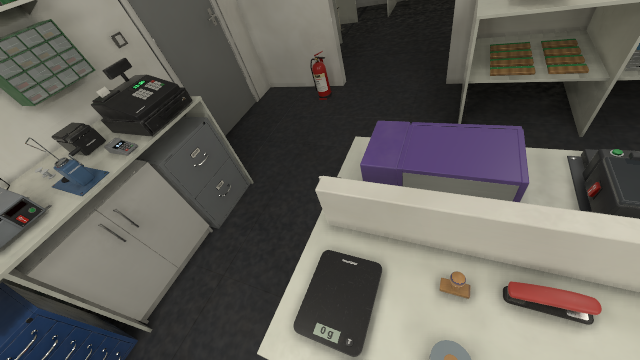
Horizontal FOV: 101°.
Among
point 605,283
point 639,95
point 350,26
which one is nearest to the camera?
point 605,283

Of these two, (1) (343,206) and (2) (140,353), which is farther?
(2) (140,353)

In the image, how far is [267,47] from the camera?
3.122 meters

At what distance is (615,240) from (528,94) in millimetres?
2376

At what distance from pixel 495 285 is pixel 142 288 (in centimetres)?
182.1

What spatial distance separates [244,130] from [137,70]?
1.118 metres

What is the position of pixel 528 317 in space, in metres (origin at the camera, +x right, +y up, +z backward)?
(0.433, -0.286, -0.549)

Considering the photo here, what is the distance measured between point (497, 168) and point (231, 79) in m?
2.905

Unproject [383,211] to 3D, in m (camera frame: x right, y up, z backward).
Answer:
(0.157, -0.078, -0.655)

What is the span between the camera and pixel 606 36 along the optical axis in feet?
5.559

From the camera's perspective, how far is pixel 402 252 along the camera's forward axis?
0.705 meters

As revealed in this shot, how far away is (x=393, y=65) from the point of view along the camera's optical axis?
3171mm

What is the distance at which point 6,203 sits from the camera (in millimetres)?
1124

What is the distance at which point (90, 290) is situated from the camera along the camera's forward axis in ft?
4.423

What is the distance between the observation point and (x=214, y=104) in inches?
109.32

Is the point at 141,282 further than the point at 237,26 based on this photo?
No

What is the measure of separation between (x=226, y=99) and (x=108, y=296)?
6.979 feet

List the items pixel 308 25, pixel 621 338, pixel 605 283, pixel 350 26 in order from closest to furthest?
pixel 621 338
pixel 605 283
pixel 308 25
pixel 350 26

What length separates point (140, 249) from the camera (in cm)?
155.2

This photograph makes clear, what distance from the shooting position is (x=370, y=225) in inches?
28.66

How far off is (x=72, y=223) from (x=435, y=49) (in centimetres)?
369.0

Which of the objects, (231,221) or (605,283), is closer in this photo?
(605,283)

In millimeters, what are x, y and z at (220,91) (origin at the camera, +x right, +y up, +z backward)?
(-1064, 946, -2826)
